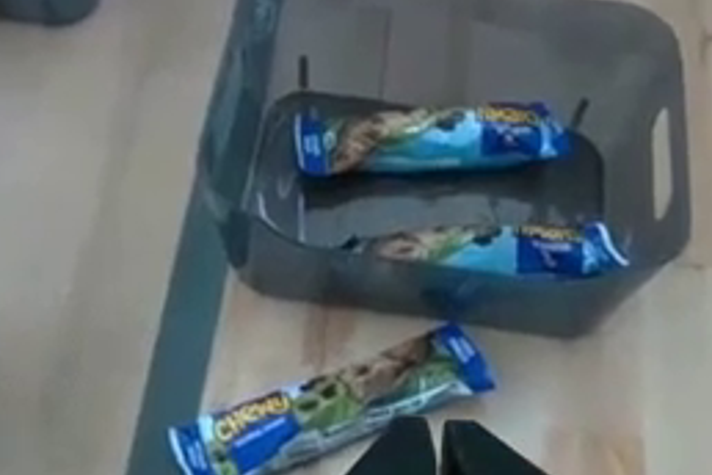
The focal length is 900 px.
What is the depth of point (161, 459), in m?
0.373
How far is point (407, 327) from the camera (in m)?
0.407
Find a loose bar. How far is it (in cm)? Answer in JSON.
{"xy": [332, 410], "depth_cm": 36.6}
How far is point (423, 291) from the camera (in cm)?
38.9
